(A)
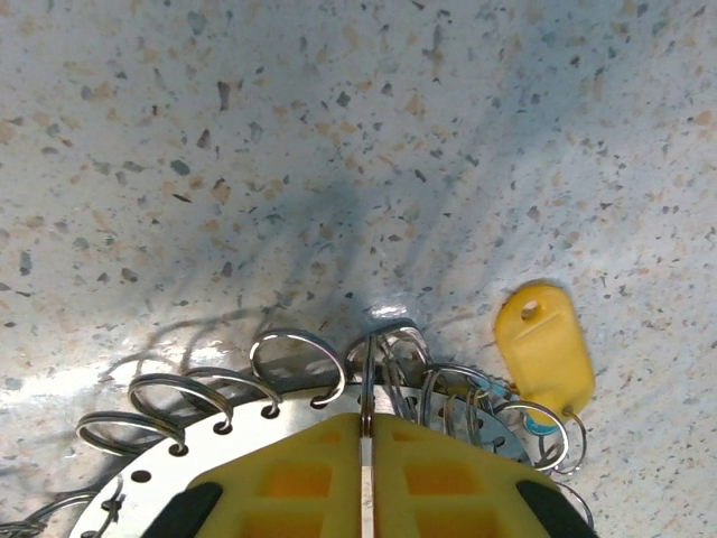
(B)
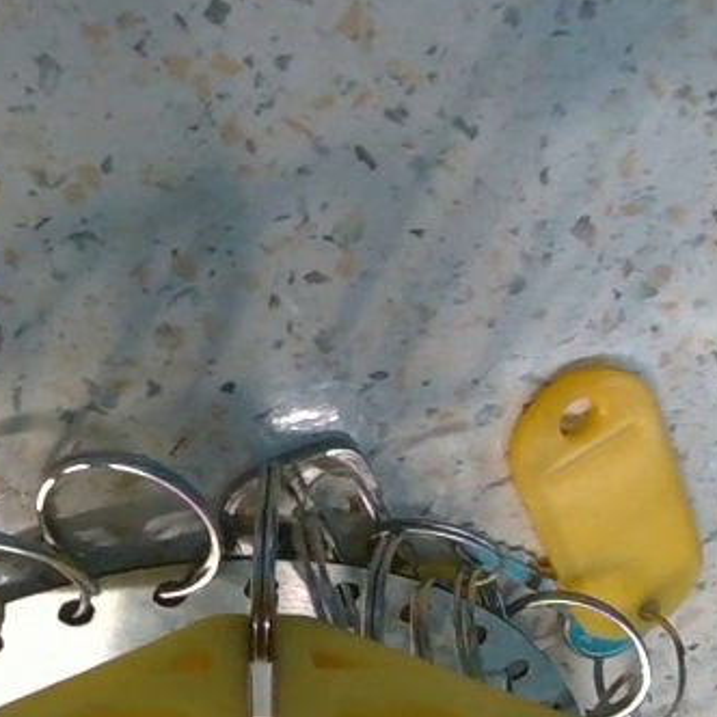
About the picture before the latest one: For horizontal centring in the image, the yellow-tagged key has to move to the left.
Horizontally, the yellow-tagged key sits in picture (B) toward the right.
